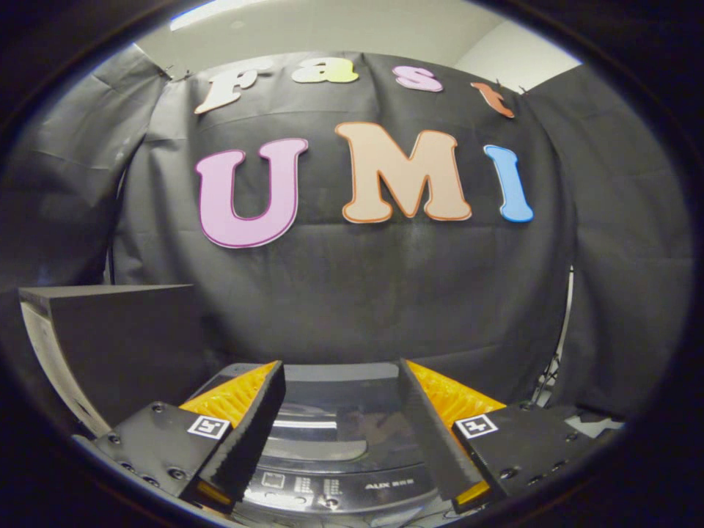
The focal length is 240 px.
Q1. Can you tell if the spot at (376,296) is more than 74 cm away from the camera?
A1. No

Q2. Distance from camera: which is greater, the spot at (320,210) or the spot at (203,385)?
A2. The spot at (320,210)

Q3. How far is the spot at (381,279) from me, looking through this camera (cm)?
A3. About 53.4 cm

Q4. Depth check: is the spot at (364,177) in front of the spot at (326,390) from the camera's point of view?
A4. No

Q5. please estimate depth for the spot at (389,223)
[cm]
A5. About 53.0 cm

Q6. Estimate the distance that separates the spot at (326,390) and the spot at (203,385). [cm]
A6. About 24.4 cm

